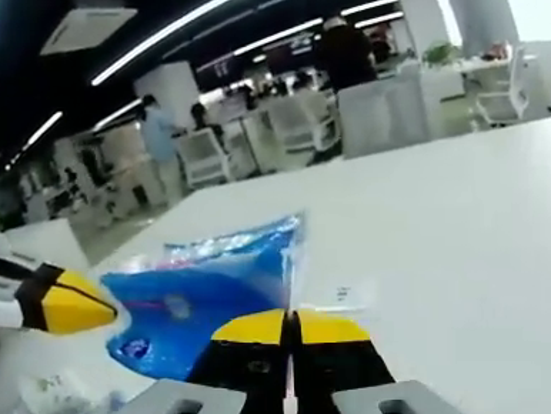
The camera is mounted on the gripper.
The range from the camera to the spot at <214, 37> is 16.1 ft.
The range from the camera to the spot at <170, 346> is 0.5 ft.
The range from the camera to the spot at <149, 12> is 10.3 ft.
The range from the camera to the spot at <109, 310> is 0.5 ft.
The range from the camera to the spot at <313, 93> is 9.9 ft.
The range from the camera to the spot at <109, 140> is 15.3 ft.
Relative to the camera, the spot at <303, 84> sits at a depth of 10.3 ft.
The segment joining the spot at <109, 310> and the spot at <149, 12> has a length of 14.0 ft.
